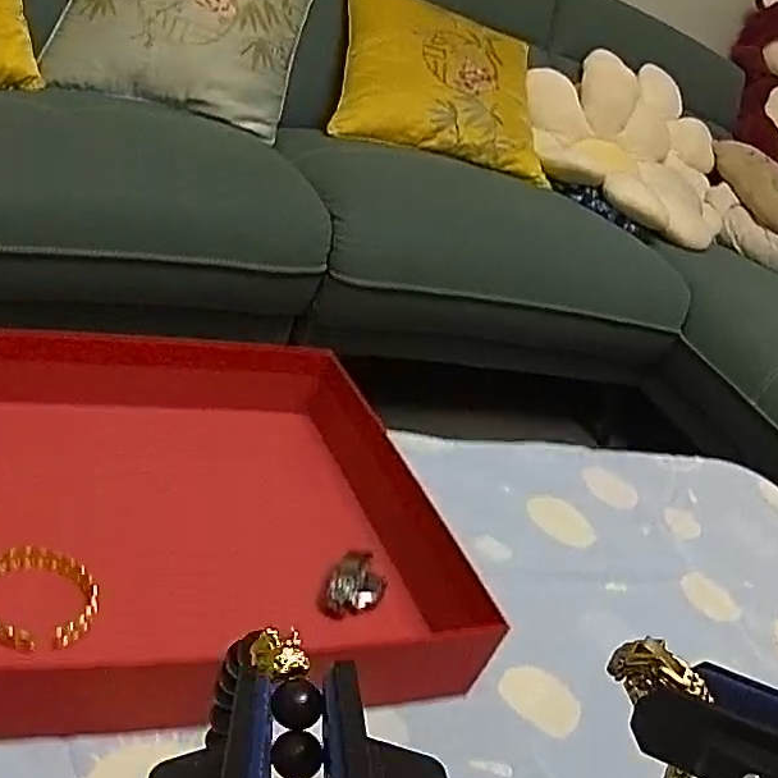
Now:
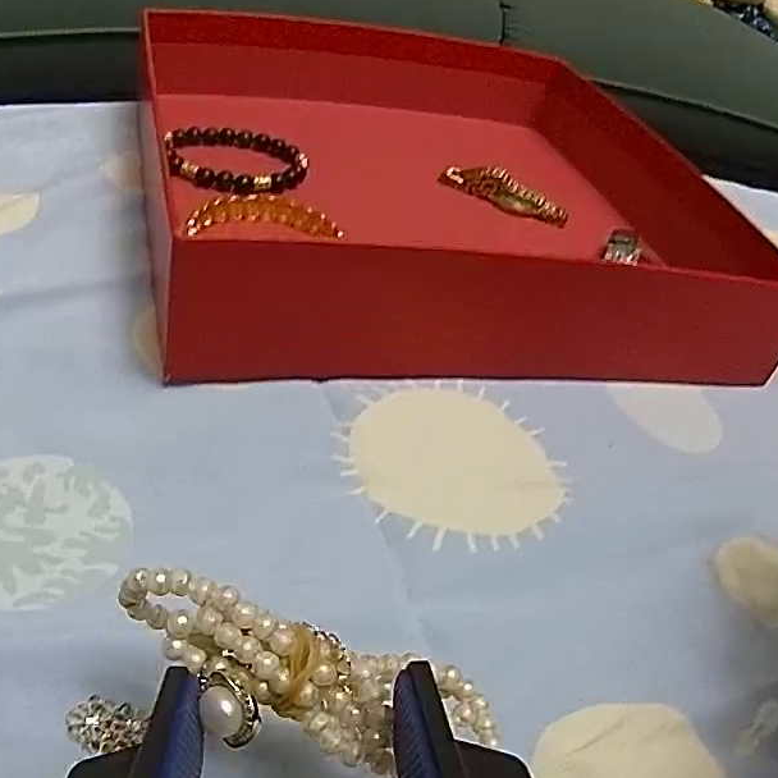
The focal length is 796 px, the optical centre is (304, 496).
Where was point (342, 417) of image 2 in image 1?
[78, 773]
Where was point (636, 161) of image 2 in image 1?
[382, 472]
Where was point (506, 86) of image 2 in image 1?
[283, 381]
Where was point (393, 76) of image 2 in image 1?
[175, 382]
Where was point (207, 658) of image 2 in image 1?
out of view
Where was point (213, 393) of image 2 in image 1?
out of view
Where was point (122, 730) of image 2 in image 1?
out of view
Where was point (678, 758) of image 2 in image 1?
out of view
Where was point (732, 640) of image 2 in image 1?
out of view
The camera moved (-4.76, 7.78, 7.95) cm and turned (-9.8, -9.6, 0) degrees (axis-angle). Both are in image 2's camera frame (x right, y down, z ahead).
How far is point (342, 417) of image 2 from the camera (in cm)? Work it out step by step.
In image 1: (78, 773)
Lens distortion: too large to triangulate
Estimated depth ≈ 22.8 cm
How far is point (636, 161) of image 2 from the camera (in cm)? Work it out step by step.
In image 1: (382, 472)
Lens distortion: too large to triangulate
Estimated depth ≈ 34.4 cm
